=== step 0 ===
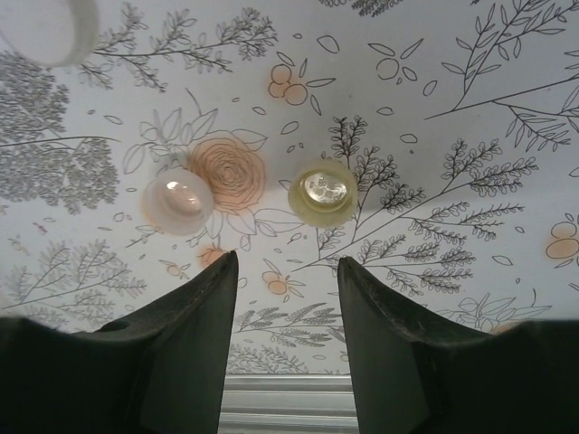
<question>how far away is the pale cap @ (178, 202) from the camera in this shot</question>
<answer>Around 0.183 m.</answer>
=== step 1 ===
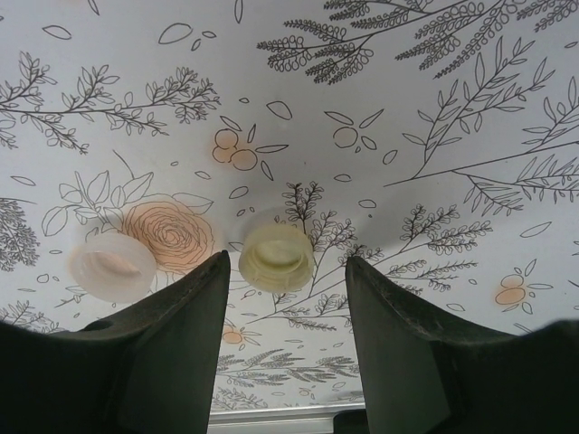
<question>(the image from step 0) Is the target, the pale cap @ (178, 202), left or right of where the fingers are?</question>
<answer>Confirmed: left.</answer>
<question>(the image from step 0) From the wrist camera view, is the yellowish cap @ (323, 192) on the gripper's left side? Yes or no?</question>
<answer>No.</answer>
